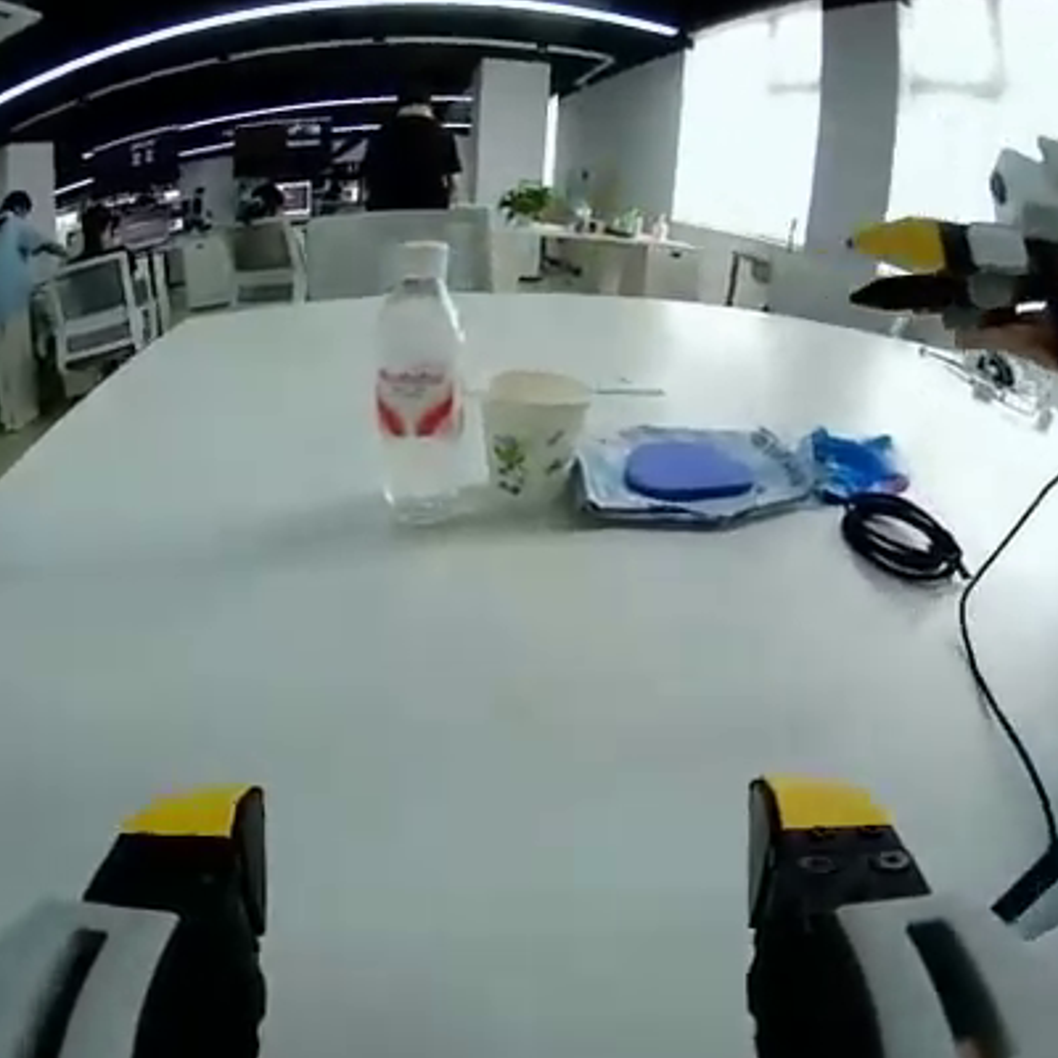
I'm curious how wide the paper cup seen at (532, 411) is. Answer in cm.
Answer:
Roughly 6.0 centimetres
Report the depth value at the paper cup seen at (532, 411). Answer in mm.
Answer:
Roughly 334 millimetres
